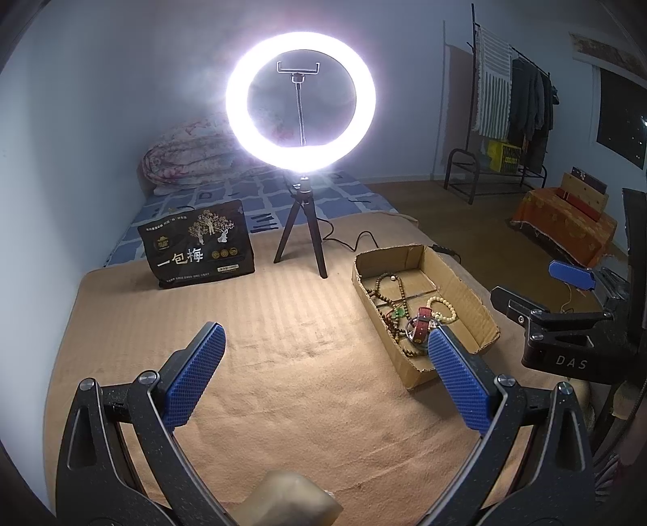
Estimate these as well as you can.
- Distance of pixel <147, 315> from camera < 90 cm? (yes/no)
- yes
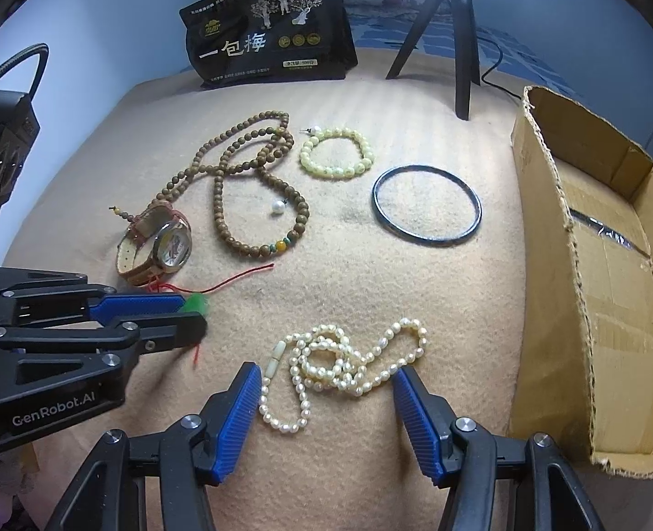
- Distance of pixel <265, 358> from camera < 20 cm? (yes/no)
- yes
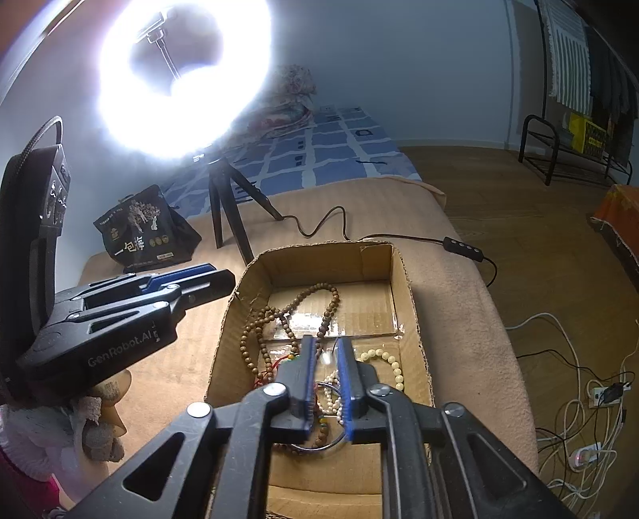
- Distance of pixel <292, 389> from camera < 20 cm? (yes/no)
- yes
